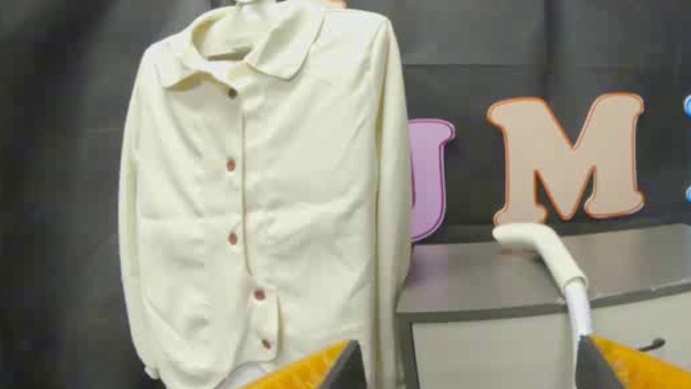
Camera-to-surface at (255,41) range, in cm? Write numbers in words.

Fifty-three centimetres.

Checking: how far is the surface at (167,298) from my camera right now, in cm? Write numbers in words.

Fifty-five centimetres.

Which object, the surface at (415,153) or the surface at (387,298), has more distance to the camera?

The surface at (415,153).

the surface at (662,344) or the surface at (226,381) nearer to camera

The surface at (662,344).

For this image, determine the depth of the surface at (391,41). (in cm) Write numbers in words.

Fifty-two centimetres.

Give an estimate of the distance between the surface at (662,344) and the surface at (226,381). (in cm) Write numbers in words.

Fifty-seven centimetres.

